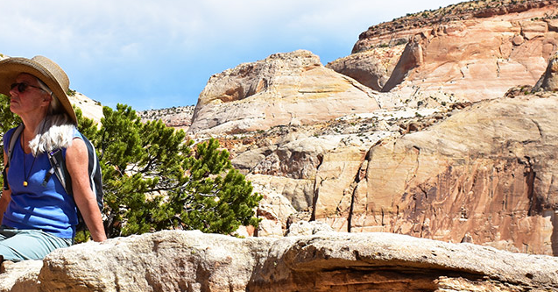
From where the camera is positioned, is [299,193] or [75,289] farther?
[299,193]

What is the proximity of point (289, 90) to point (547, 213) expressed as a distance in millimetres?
36533

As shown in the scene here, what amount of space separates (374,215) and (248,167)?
9869 millimetres

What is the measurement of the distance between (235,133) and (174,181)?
54149mm

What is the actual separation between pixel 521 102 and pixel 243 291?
36.4 metres

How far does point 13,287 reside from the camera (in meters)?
4.37

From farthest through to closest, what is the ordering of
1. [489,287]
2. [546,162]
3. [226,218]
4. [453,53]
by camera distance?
1. [453,53]
2. [546,162]
3. [226,218]
4. [489,287]

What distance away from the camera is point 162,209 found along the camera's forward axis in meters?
10.9

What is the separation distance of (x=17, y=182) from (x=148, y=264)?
3.35ft

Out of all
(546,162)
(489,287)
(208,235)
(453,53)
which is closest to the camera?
(489,287)

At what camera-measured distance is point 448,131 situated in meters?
38.5

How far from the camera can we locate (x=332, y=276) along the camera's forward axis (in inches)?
139

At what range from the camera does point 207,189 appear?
1174 centimetres

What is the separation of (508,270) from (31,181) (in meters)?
2.52

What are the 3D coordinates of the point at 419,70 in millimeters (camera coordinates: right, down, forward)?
(12518, -6744, 75803)

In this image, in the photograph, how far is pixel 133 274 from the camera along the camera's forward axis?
157 inches

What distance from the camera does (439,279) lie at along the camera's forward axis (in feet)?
11.2

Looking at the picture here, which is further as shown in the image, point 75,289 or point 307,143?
point 307,143

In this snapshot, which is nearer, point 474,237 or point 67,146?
point 67,146

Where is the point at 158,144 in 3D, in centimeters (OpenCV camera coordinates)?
(-177, -3, 1193)

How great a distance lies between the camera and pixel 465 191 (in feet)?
123

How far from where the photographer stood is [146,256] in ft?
13.1

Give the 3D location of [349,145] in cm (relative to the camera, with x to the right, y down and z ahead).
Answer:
(343, -3, 4121)
